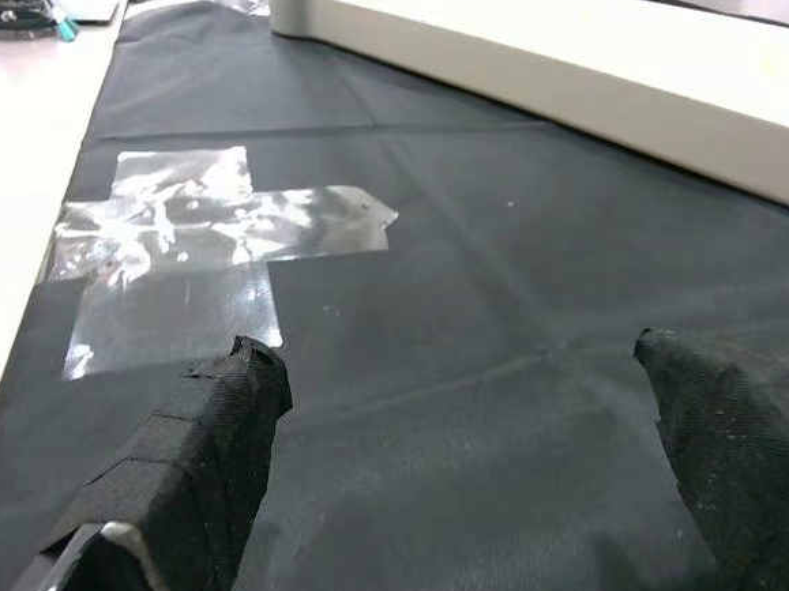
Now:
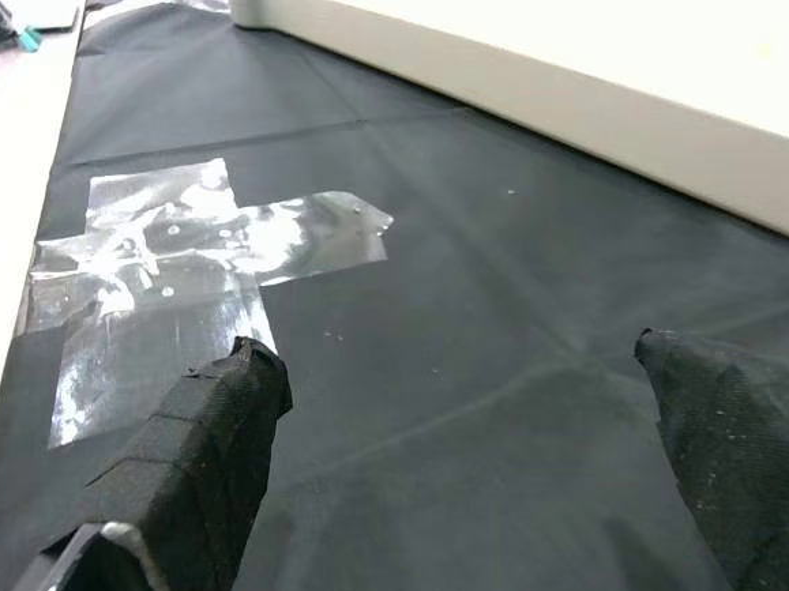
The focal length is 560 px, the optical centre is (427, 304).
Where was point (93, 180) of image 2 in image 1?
[121, 154]
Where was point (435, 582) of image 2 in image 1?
[401, 528]
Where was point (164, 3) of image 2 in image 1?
[203, 1]
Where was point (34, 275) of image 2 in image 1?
[59, 232]
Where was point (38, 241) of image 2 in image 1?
[66, 203]
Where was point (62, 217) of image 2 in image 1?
[89, 183]
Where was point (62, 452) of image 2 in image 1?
[74, 384]
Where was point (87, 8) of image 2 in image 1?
[129, 1]
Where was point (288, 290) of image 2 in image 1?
[293, 267]
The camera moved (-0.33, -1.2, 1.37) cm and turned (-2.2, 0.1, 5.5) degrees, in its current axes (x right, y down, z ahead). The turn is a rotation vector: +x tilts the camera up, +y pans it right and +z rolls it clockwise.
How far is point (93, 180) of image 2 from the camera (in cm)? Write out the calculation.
Match in image 1: (121, 154)
Lens distortion: small
Corrected for the turn = (121, 154) rotated by (2.2, -0.1, -5.5) degrees = (102, 161)
Shift in y = 161 - 180 = -19 px
Pixels from centre = 161 - 304 = -143 px
Depth = (focal length · move down - pixels from centre · move ahead) / shift = (560 · (-1.2) - (-143) · 1.37) / (-19) = (-672 - (-195.91)) / (-19) = -476.09 / (-19) = 25.1 cm
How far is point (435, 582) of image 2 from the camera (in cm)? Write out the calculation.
Match in image 1: (401, 528)
Lens distortion: small
Corrected for the turn = (401, 528) rotated by (2.2, -0.1, -5.5) degrees = (421, 505)
Shift in y = 505 - 582 = -77 px
Pixels from centre = 505 - 304 = 201 px
Depth = (focal length · move down - pixels from centre · move ahead) / shift = (560 · (-1.2) - 201 · 1.37) / (-77) = (-672 - 275.37) / (-77) = -947.37 / (-77) = 12.3 cm
